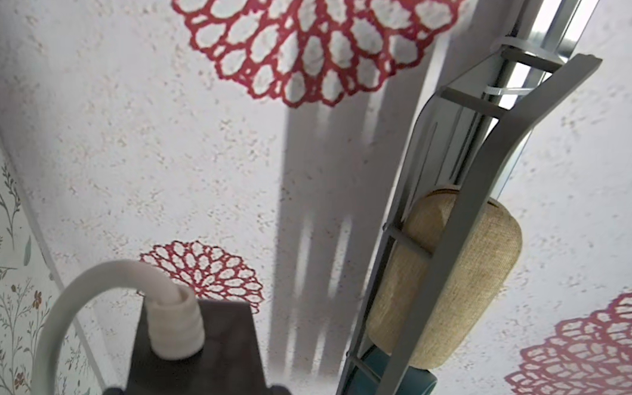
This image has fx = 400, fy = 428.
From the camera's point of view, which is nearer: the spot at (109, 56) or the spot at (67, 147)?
The spot at (109, 56)
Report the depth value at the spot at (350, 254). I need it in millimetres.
Approx. 448 mm
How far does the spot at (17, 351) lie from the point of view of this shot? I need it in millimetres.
Approx. 326 mm
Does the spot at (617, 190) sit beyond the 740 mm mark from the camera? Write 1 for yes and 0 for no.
0
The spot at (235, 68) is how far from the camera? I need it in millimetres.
Approx. 308 mm
